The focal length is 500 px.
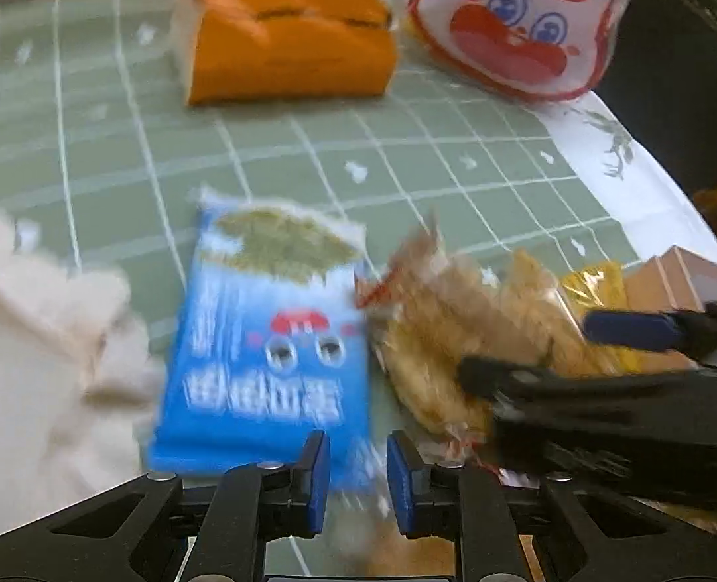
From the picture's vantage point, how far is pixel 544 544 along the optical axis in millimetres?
80

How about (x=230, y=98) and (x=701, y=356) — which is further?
(x=230, y=98)

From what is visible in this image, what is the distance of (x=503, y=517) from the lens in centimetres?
7.7

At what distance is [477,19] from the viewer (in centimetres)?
37.8

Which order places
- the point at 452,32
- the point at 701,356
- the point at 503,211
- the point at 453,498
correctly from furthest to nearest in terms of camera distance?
the point at 452,32 > the point at 503,211 > the point at 701,356 > the point at 453,498

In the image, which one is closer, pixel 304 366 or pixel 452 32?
pixel 304 366

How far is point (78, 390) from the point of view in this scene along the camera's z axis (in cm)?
17.3

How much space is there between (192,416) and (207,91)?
21.3 cm

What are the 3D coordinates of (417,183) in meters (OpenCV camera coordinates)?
(0.039, -0.072, 0.323)

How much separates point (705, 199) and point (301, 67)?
0.739 m

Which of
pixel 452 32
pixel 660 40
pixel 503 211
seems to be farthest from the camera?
pixel 660 40

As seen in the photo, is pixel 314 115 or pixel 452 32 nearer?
pixel 314 115

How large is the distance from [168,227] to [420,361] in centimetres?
14.3

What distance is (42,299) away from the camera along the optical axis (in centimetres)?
18.5

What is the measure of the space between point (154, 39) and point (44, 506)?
33.9 centimetres

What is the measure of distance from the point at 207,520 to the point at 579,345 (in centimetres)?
19.7

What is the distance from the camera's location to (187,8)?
27.5cm

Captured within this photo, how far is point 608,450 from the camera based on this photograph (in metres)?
0.117

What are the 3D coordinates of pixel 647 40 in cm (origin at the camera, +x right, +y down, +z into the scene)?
(123.1, -110.1, 167.0)

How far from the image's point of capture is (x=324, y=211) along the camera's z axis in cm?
28.2

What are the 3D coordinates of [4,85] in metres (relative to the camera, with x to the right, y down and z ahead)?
(-0.250, -0.152, 0.265)

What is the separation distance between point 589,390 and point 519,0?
37.0 centimetres

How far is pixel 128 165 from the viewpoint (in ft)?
0.838
